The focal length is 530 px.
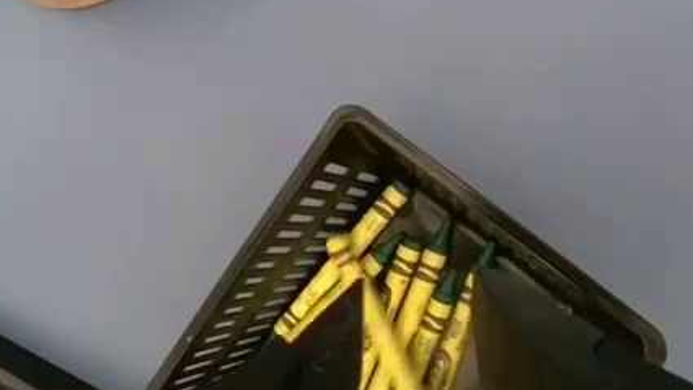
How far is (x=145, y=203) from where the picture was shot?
0.814ft

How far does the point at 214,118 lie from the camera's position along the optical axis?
23.5cm

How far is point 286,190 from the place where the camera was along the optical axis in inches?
6.49

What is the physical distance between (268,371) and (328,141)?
102 mm

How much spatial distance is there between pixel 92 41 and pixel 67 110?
36 mm

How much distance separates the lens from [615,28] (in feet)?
0.61

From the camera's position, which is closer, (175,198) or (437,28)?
(437,28)

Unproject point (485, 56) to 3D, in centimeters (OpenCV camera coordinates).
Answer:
(5.2, -5.2, 19.9)

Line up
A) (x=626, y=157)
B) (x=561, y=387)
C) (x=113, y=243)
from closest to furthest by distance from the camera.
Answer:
(x=561, y=387)
(x=626, y=157)
(x=113, y=243)

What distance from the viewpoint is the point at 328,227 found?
19.8 cm

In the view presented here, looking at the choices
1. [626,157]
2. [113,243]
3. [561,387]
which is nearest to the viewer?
[561,387]

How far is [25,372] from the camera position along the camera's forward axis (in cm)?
26.1

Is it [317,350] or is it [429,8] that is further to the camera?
[429,8]

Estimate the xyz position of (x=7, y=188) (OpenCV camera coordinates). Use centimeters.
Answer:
(-17.5, -0.3, 27.5)

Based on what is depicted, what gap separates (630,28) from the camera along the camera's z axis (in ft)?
0.60

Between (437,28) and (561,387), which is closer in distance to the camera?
(561,387)

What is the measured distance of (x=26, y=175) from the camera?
27.0 centimetres

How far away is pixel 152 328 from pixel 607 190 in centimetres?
20.6

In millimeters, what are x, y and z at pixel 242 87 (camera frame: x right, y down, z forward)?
(-45, -47, 231)

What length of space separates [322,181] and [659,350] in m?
0.11

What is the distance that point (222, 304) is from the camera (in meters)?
0.18

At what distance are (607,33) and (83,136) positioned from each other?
23.3 centimetres

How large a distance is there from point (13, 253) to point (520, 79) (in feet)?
0.86
